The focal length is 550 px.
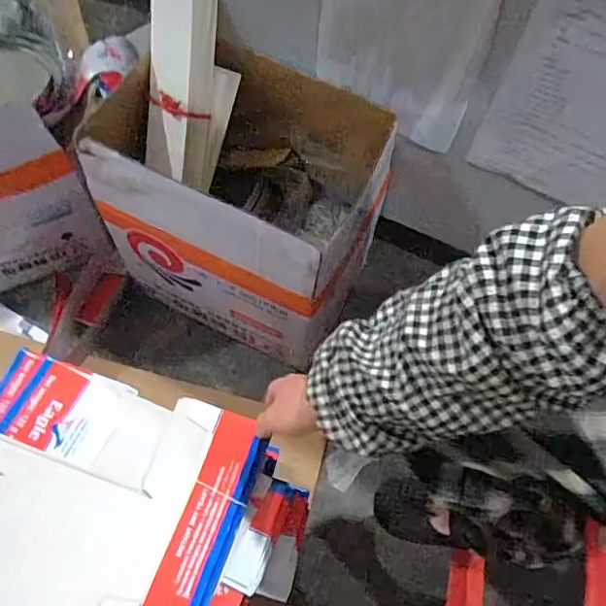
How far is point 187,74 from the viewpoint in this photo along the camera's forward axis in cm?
81.6

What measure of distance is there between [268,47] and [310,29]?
7.5cm

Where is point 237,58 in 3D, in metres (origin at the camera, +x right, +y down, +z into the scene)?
(-0.095, -0.352, 0.799)

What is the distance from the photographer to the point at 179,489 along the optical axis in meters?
0.60

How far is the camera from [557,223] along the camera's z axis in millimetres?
300

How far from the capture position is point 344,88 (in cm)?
75.5

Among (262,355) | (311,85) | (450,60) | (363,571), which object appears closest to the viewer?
(450,60)

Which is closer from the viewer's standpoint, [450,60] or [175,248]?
[450,60]

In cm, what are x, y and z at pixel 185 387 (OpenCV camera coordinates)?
(-20.6, 14.9, 97.3)

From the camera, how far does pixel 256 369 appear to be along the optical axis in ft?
3.34

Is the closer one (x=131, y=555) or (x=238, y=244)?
(x=131, y=555)

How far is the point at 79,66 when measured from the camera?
0.81 meters

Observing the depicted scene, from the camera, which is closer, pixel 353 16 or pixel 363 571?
pixel 353 16

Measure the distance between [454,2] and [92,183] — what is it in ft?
1.64

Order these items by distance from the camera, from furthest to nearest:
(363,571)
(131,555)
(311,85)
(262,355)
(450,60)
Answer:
(262,355) > (363,571) > (311,85) > (450,60) > (131,555)

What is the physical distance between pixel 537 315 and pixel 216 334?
79.2cm

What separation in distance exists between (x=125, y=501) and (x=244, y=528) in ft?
0.43

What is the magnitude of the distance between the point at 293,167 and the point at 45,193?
1.359ft

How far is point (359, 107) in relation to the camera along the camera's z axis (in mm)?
763

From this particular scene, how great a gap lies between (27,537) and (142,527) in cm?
11.5

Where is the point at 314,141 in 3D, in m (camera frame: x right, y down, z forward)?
(0.017, -0.246, 0.843)

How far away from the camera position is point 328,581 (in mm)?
874

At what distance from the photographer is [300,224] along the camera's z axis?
92.3 cm
